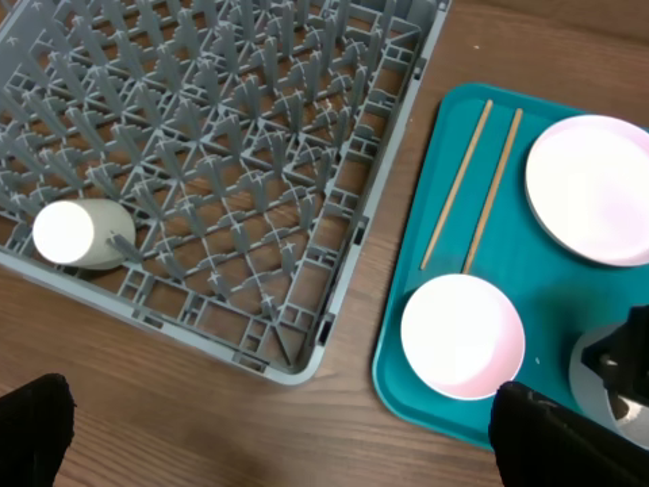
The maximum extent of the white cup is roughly 9.6 cm.
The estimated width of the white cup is 6.3 cm.
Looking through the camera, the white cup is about 39.1 cm away.
